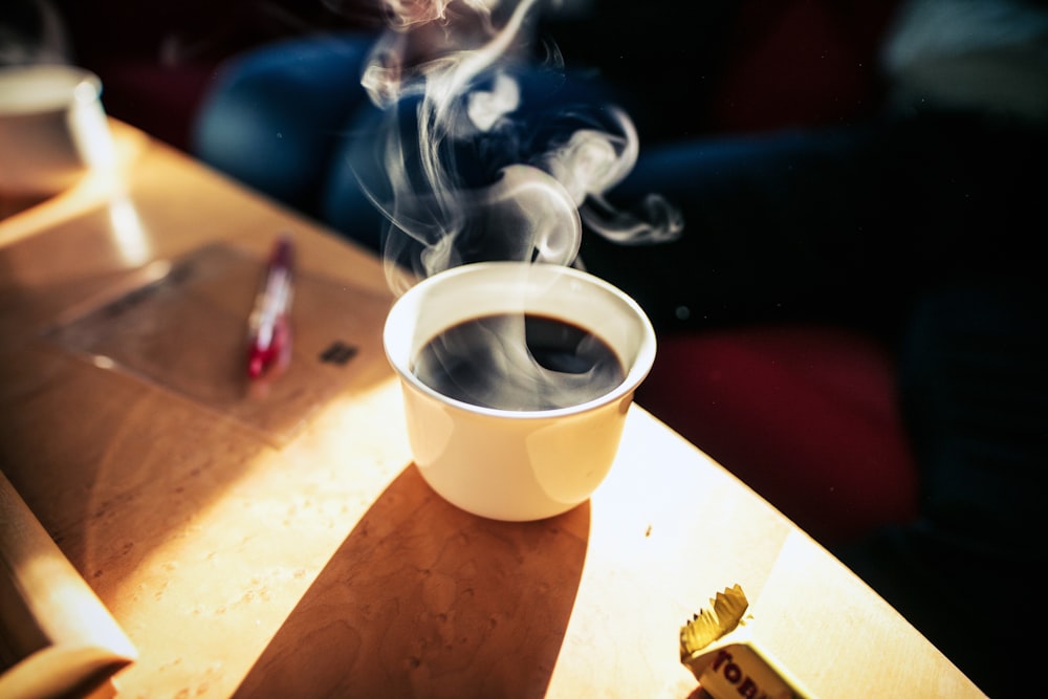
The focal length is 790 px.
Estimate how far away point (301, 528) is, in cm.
27.5
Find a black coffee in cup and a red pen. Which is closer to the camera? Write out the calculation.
Black coffee in cup: pixel (519, 362), depth ≈ 28.4 cm
Red pen: pixel (273, 313), depth ≈ 36.4 cm
Compare the depths: 28.4 < 36.4
Closer: black coffee in cup
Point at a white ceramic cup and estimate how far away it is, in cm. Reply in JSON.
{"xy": [502, 436], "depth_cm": 24.0}
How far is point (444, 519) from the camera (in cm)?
28.1
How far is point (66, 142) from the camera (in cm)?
45.3
